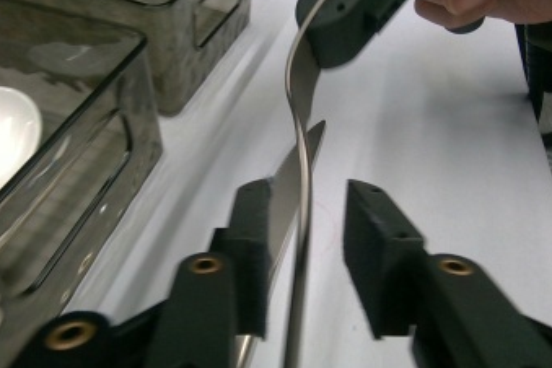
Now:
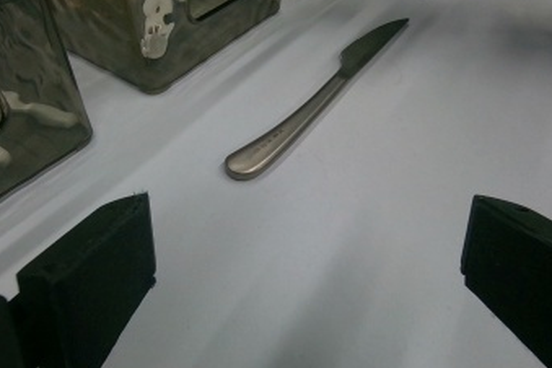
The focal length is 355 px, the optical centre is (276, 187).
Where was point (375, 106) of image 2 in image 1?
[314, 295]
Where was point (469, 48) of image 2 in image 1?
[398, 144]
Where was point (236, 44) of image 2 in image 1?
[114, 239]
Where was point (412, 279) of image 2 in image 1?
out of view
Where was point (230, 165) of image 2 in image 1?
out of view
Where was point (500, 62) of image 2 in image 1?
[434, 158]
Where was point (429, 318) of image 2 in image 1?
out of view
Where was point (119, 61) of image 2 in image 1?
out of view
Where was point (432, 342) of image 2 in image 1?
out of view
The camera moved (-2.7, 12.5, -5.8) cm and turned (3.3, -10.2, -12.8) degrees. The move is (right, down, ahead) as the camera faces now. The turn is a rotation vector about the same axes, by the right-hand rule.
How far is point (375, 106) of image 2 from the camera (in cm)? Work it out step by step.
Match in image 1: (314, 295)
Lens distortion: small
With the camera's turn undone = (314, 295) rotated by (-3.3, 10.2, 12.8) degrees = (352, 335)
Shift in y = 335 − 106 = 229 px
Pixels from centre = 335 − 187 = 148 px
Depth = (focal length × move down − pixels from centre × move ahead) ÷ shift = (355 × 12.5 − 148 × (-5.8)) ÷ 229 = (4437.5 − (-858.4)) ÷ 229 = 5295.9 ÷ 229 = 23.1 cm
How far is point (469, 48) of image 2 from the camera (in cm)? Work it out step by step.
Match in image 1: (398, 144)
Lens distortion: small
With the camera's turn undone = (398, 144) rotated by (-3.3, 10.2, 12.8) degrees = (478, 199)
Shift in y = 199 − 48 = 151 px
Pixels from centre = 199 − 187 = 12 px
Depth = (focal length × move down − pixels from centre × move ahead) ÷ shift = (355 × 12.5 − 12 × (-5.8)) ÷ 151 = (4437.5 − (-69.6)) ÷ 151 = 4507.1 ÷ 151 = 29.8 cm
